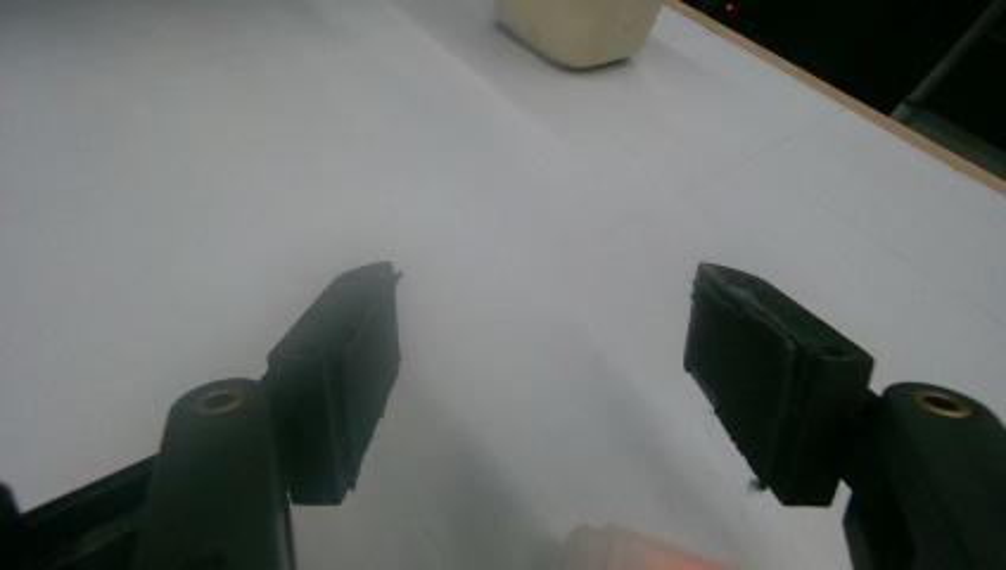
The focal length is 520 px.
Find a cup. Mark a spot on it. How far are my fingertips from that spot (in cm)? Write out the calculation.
Where the fingertips would meet: pixel (543, 314), depth ~ 11.2 cm
Cup: pixel (575, 32), depth ~ 28.5 cm
Forward = object depth - fingertip depth = 28.5 - 11.2 = 17.3 cm
Right of the fingertips ~ 3.2 cm
Down from the fingertips ~ -14.6 cm
Straight-line distance = sqrt(forward**2 + right**2 + down**2) = sqrt(17.3**2 + 3.2**2 + (-14.6)**2) = 22.9 cm
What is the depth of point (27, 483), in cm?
11.0
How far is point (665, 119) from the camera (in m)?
0.293
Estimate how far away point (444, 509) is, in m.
0.125
